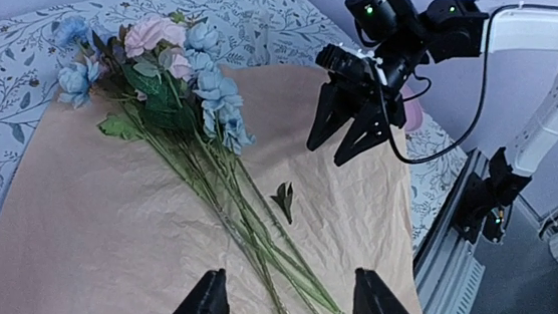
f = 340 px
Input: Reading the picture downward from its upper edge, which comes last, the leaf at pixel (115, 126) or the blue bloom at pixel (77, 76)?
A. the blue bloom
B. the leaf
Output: B
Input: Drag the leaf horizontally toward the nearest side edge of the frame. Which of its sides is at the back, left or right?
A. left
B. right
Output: B
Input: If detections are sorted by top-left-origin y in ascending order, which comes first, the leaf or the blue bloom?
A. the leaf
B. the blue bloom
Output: B
